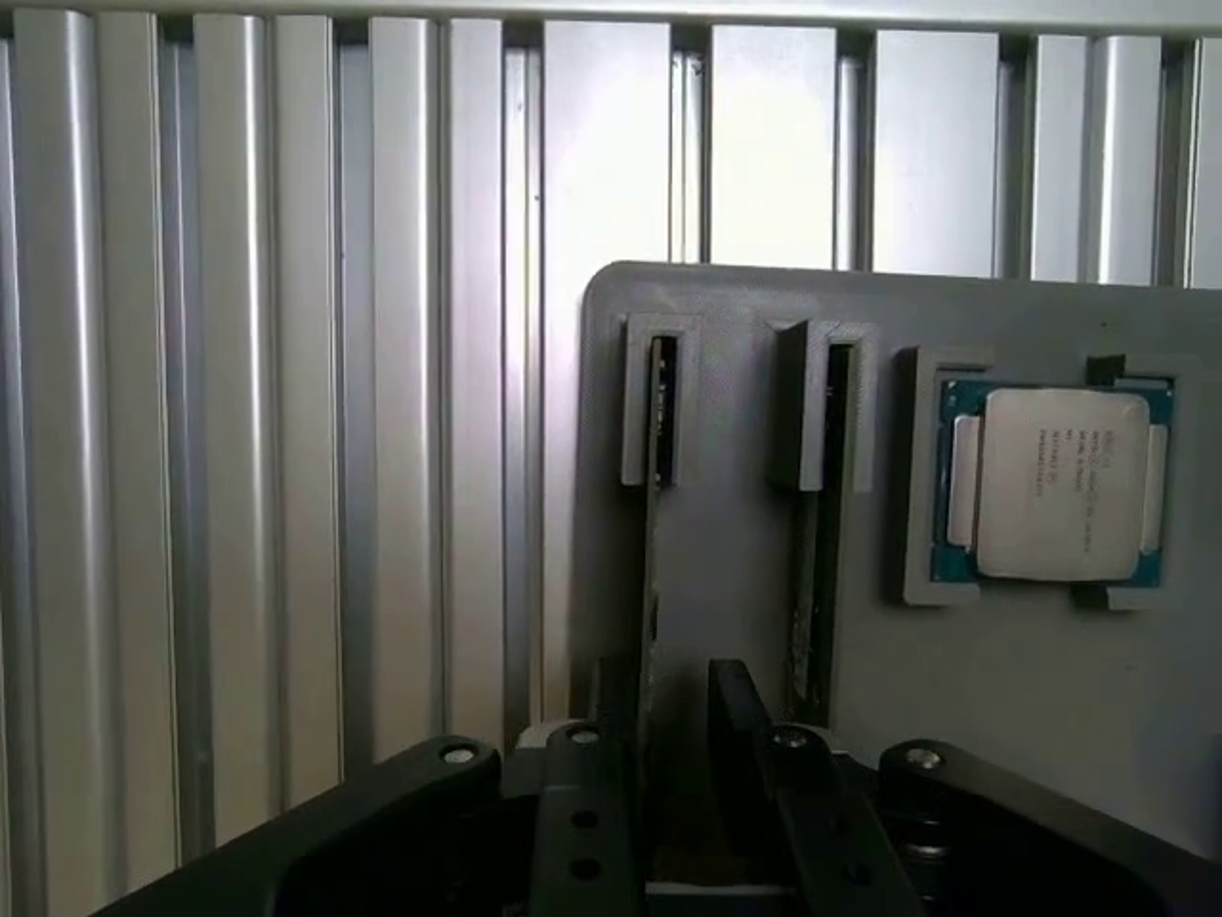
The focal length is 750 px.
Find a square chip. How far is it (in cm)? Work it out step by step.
Location: (1051, 472)
Edge pixels: (940, 479), (1161, 488)
Size in the image = sqrt((1161 - 940)^2 + (488 - 479)^2) = 221 px
Actual size ≈ 5.1 cm
Depth = focal length * actual size / size in the image = 750 * 5.1 / 221 = 17.3 cm
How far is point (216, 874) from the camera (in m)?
0.075
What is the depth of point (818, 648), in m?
0.159
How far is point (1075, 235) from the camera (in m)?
0.184
